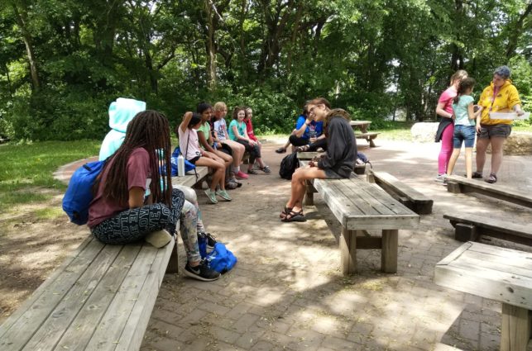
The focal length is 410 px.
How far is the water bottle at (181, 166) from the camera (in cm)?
548.4
